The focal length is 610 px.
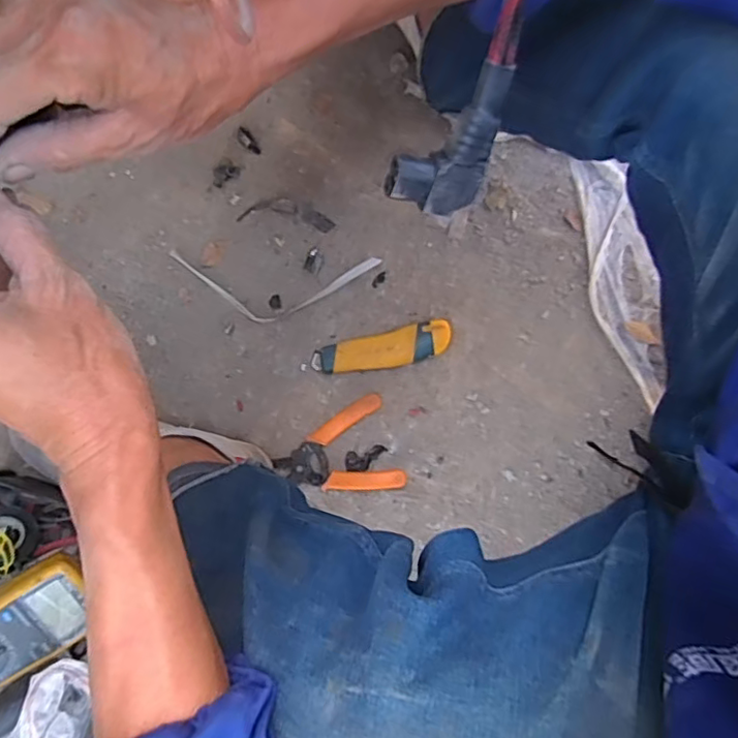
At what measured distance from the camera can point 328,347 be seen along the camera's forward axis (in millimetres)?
685

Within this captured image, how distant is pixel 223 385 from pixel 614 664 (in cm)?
50.7

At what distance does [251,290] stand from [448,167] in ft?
1.441

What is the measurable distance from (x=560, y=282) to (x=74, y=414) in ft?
1.858

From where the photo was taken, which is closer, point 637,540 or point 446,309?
point 637,540

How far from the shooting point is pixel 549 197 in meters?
0.718

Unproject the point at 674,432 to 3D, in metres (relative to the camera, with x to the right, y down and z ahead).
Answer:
(0.267, 0.056, 0.537)

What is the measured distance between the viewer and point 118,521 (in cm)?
26.6

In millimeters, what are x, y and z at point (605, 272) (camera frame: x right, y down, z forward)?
(267, -109, 694)

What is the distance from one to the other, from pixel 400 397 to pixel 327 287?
15.1cm

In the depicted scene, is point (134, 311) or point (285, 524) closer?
point (285, 524)

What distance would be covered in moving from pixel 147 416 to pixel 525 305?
0.507m

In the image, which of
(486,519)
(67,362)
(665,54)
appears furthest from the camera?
(486,519)

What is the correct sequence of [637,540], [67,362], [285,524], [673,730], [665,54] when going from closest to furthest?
[673,730]
[67,362]
[665,54]
[637,540]
[285,524]

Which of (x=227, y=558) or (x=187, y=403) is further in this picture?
(x=187, y=403)

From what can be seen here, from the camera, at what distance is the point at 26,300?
0.264 meters

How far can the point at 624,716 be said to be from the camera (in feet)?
0.885

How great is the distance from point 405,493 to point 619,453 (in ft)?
0.780

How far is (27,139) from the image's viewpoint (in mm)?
273

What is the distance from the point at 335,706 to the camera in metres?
0.253

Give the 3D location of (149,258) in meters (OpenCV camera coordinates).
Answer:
(-0.259, -0.130, 0.724)

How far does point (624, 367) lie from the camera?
688mm

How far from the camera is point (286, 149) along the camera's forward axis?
28.81 inches
